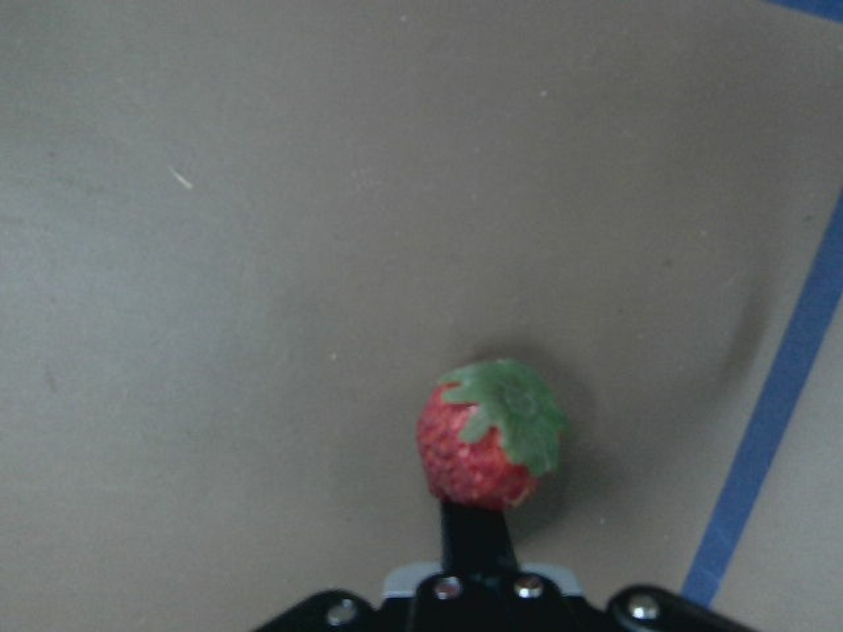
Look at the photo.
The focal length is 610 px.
What's the distance from my viewpoint to the strawberry at column 490, row 427 (mm)?
=> 129
How wide does the strawberry at column 490, row 427 measure (mm)?
=> 31
